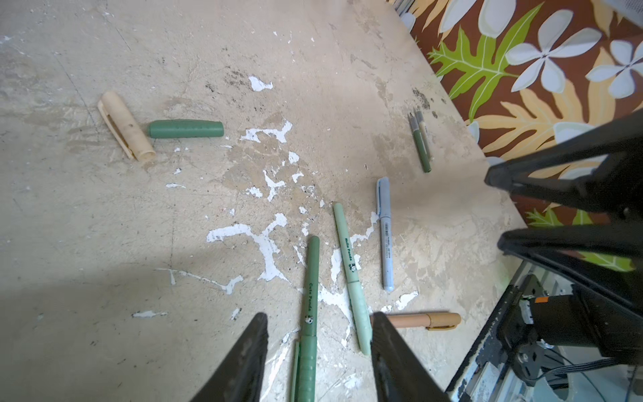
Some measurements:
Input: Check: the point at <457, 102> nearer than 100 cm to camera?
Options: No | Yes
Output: Yes
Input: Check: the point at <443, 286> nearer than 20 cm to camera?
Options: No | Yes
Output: No
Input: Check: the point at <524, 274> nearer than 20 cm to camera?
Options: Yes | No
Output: No
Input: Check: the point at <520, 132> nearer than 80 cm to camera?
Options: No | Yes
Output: Yes
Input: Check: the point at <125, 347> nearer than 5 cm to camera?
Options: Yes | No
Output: No
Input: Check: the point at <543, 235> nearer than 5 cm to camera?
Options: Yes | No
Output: No
